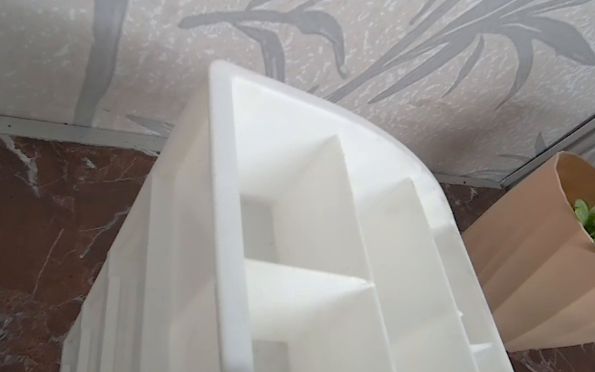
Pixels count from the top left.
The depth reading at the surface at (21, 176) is 35.8 cm.
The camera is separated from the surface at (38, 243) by 33.9 cm.
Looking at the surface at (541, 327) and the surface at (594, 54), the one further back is the surface at (594, 54).
